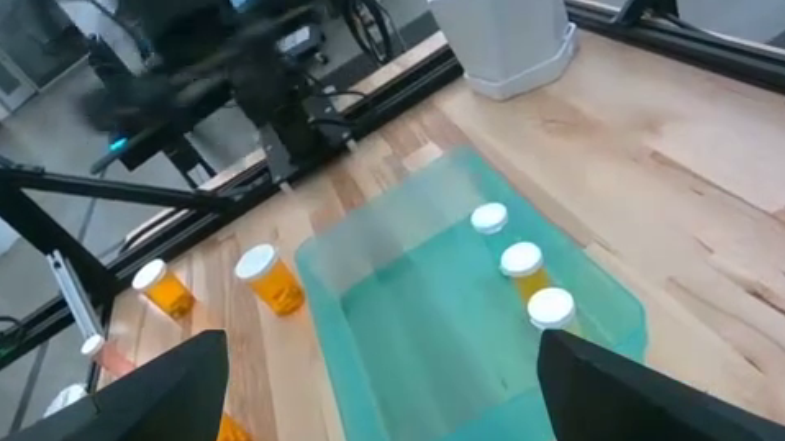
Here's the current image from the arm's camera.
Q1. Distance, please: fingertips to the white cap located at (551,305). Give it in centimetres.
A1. 24.6

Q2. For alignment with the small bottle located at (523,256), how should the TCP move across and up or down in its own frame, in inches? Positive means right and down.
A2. [4.7, 2.6]

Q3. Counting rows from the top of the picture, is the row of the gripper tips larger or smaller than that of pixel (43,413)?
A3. smaller

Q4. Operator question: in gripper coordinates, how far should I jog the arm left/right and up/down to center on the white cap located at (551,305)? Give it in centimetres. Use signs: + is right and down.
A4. [12.2, 8.2]

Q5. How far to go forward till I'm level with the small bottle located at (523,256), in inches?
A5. 9.6

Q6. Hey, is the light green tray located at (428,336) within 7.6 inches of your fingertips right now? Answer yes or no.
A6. no

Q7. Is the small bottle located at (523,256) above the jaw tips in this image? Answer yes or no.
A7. yes

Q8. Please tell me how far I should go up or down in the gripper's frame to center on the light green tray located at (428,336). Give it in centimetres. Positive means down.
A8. 15.6

